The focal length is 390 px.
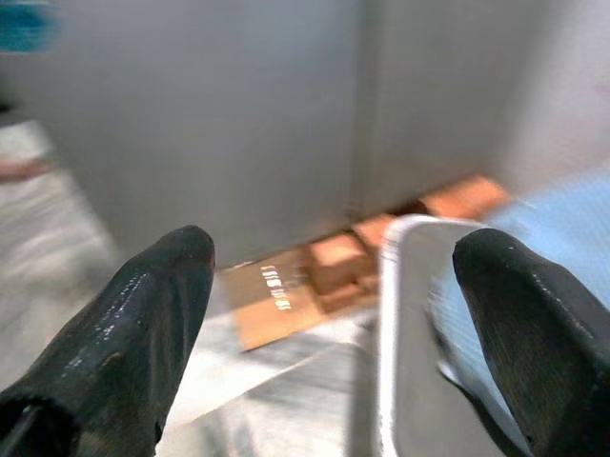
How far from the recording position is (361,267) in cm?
85.3

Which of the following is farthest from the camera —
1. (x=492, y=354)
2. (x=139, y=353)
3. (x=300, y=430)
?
(x=300, y=430)

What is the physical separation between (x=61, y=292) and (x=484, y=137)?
1.127 meters

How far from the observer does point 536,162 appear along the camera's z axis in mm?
835

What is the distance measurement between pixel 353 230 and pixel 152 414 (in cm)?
79.5

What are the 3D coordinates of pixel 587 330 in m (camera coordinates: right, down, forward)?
(0.044, 0.016, 0.060)

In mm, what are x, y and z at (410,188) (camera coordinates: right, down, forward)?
(232, -84, 856)

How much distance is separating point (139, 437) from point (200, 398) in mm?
842

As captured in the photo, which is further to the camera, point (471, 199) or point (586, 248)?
point (471, 199)

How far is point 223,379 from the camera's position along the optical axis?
838 mm

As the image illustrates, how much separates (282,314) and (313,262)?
0.587 feet

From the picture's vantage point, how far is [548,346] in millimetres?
67

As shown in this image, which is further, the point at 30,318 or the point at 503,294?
the point at 30,318

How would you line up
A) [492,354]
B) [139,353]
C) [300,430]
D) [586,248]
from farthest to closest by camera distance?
[300,430], [586,248], [492,354], [139,353]

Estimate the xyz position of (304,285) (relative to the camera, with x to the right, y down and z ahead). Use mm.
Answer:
(-3, 148, 971)

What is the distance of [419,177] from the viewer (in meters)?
0.847

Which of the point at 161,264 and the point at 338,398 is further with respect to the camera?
the point at 338,398

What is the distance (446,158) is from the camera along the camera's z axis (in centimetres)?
84.7

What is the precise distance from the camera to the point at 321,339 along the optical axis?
0.885 meters

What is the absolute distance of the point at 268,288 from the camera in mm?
985

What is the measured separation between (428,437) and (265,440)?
0.484 metres

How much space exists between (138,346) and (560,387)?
69 mm

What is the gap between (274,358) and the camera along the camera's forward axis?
0.863 meters
